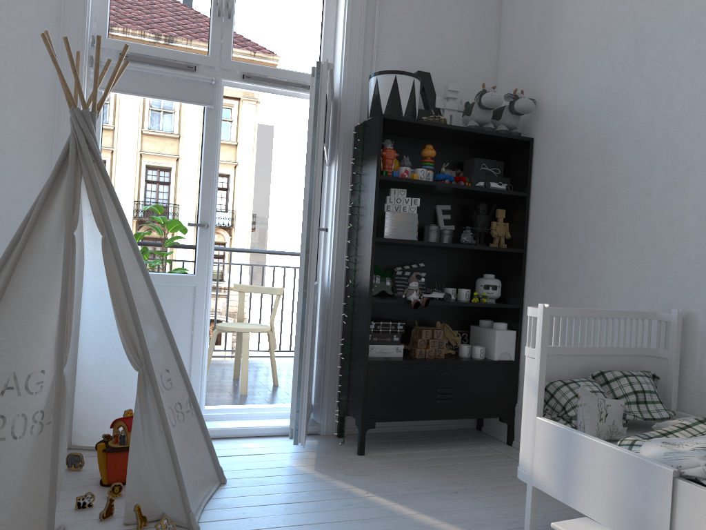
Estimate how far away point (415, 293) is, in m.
3.025
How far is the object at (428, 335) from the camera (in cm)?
338.2
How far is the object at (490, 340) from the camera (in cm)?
342.0
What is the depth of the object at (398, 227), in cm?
315.8
